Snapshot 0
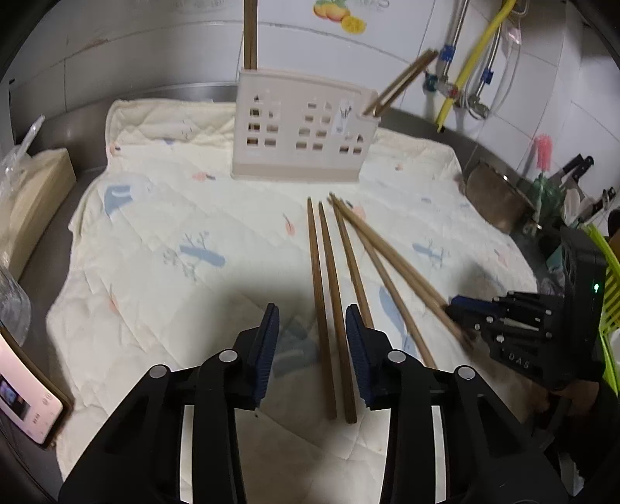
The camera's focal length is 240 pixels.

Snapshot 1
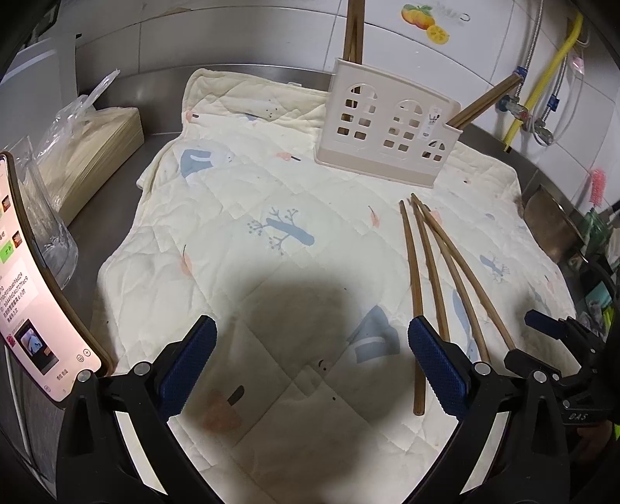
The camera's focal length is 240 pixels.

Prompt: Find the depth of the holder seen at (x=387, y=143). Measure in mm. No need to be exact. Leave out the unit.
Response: 260

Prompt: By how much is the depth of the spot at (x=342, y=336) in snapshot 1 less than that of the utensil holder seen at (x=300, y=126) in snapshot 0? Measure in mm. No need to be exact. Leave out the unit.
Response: 99

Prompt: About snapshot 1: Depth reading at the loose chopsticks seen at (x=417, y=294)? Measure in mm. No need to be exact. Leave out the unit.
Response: 179

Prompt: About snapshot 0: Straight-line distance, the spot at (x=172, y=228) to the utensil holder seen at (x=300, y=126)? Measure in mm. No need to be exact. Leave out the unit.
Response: 176

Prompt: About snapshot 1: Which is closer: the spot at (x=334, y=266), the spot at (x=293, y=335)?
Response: spot at (x=293, y=335)

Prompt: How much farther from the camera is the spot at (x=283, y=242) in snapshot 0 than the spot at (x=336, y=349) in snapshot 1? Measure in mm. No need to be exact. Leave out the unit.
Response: 80

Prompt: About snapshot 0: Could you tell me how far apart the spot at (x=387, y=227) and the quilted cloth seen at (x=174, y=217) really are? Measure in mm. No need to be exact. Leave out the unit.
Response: 236

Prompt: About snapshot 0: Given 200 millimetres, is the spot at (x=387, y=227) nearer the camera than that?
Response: no

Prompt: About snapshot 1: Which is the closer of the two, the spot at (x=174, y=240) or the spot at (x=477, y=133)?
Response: spot at (x=174, y=240)

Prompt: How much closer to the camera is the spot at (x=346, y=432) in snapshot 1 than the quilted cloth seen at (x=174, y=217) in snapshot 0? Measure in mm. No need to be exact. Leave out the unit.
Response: 104

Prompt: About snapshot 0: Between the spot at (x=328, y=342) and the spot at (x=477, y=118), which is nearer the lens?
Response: spot at (x=328, y=342)

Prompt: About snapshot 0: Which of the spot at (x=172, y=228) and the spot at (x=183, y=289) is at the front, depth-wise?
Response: spot at (x=183, y=289)

